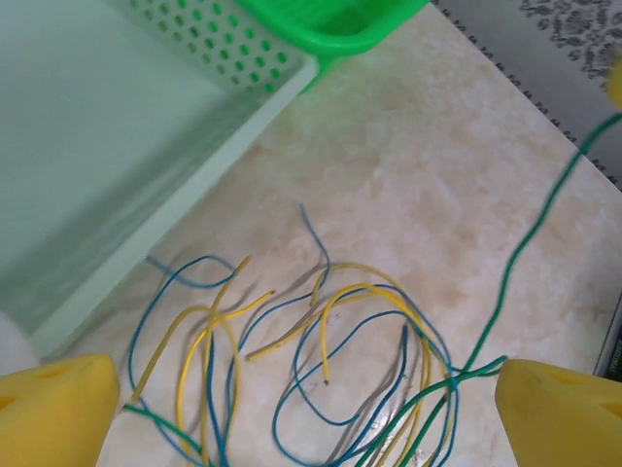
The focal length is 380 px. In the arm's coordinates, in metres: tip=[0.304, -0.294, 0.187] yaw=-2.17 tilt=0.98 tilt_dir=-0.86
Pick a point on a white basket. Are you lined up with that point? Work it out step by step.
White basket: pixel (120, 128)
Where the gripper would land if lowered vertically: (209, 409)
Error right in the image ≈ -0.089 m
Error up in the image ≈ 0.190 m
Image right, in the arm's axes = (cos(yaw), sin(yaw)) = (cos(-2.17), sin(-2.17)) = (-0.564, -0.826)
Image up, in the arm's axes = (-sin(yaw), cos(yaw)) = (0.826, -0.564)
Move = error right * image right + error up * image up = -0.089 * (-0.564, -0.826) + 0.190 * (0.826, -0.564) = (0.207, -0.034) m
New position = tip + move = (0.304, -0.294) + (0.207, -0.034) = (0.511, -0.328) m
Length of the move = sqrt(0.207^2 + (-0.034)^2) = 0.210 m
Lined up (within 0.02 m)? 0.210 >= 0.02, so no
